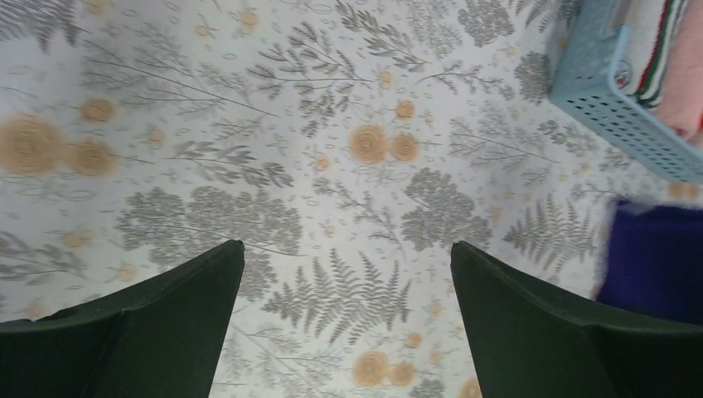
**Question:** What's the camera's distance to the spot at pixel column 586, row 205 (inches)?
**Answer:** 18.5 inches

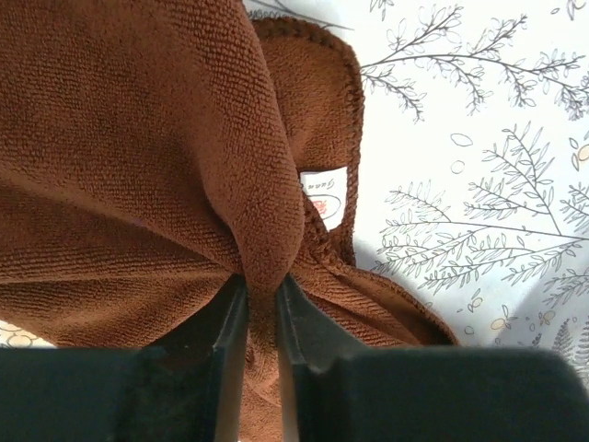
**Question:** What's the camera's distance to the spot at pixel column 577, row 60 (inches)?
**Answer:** 6.3 inches

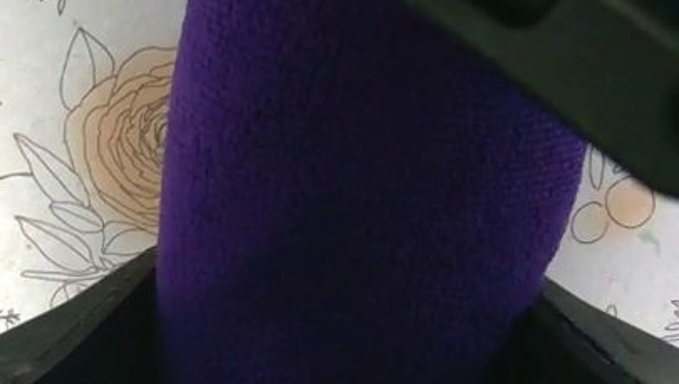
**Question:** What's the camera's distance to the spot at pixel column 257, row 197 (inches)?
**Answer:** 3.8 inches

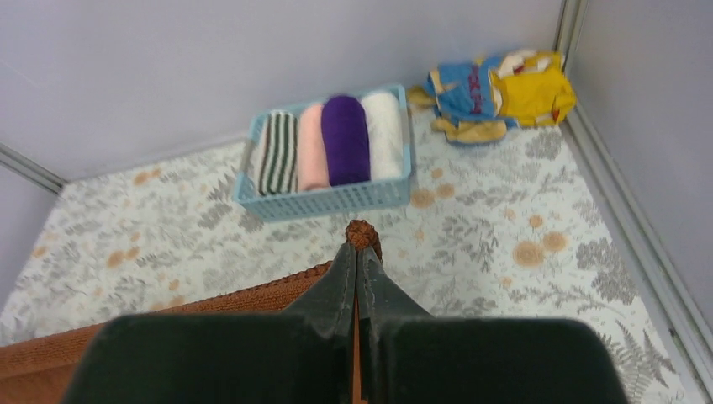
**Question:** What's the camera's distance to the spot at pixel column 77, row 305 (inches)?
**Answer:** 26.9 inches

